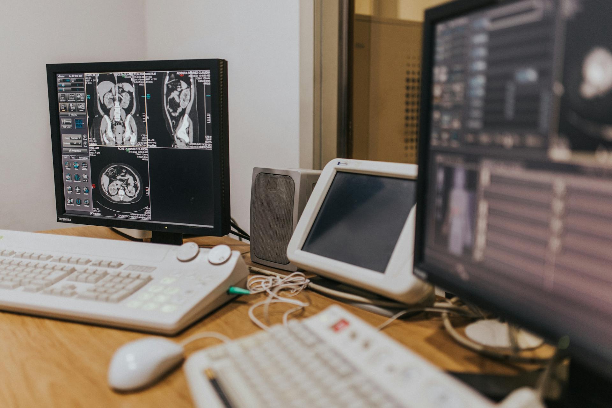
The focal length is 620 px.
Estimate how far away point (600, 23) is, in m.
0.635
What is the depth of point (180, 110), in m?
1.139
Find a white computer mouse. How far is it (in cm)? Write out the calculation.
Location: (142, 362)
Edges: (108, 378), (180, 346)
Size in pixels = sqrt((180 - 108)^2 + (378 - 346)^2) = 79 px
Actual size: about 10.3 cm
Depth = focal length * actual size / size in pixels = 620 * 10.3 / 79 = 80.8 cm
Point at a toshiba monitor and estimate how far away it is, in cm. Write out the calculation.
Location: (142, 145)
Edges: (48, 90), (228, 195)
Size in pixels = sqrt((228 - 48)^2 + (195 - 90)^2) = 208 px
Actual size: about 39.8 cm
Depth = focal length * actual size / size in pixels = 620 * 39.8 / 208 = 118.6 cm
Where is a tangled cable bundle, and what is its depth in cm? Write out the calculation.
Location: (275, 295)
Edges: (248, 309), (309, 282)
Size in pixels = sqrt((309 - 248)^2 + (309 - 282)^2) = 67 px
Actual size: about 11.7 cm
Depth = focal length * actual size / size in pixels = 620 * 11.7 / 67 = 108.3 cm
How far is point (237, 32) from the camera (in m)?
1.707
